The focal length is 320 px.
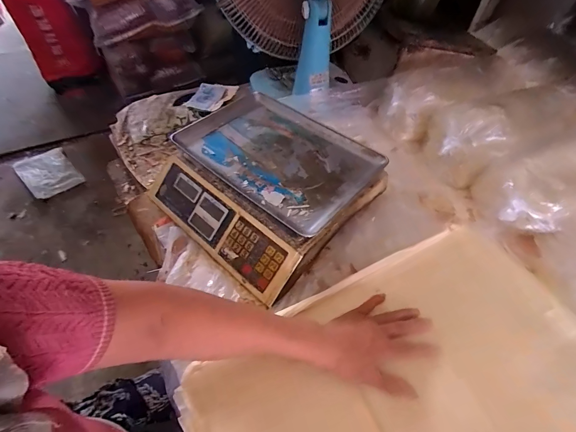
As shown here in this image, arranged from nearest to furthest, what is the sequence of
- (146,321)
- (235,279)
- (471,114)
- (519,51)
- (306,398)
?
1. (146,321)
2. (306,398)
3. (235,279)
4. (471,114)
5. (519,51)

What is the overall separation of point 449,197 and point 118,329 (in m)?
0.616

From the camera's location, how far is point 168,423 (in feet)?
1.424

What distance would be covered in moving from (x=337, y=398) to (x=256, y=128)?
476 mm

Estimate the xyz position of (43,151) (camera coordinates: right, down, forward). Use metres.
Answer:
(-1.022, -0.271, 1.322)

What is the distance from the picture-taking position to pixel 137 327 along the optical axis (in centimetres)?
30.8

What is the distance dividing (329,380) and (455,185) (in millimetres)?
485

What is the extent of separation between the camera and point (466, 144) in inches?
24.30

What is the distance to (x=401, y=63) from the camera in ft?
2.464

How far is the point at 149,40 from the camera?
1.368 meters

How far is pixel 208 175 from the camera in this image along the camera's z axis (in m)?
0.558

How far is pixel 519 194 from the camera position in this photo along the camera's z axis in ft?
1.723

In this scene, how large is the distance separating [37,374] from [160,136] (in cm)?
62.4

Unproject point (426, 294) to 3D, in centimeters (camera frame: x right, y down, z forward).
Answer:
(20.8, 11.9, 47.5)

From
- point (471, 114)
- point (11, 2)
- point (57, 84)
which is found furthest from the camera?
point (57, 84)

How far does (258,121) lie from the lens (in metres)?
0.636

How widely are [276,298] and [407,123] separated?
49.1cm

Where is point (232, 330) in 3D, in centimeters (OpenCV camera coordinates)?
(-6.1, 12.7, 35.1)

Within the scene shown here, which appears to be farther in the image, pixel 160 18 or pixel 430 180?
pixel 160 18

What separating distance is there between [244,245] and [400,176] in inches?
15.27

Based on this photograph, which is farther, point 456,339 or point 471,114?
point 471,114

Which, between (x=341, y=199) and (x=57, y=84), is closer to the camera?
(x=341, y=199)

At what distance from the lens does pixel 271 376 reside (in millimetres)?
402
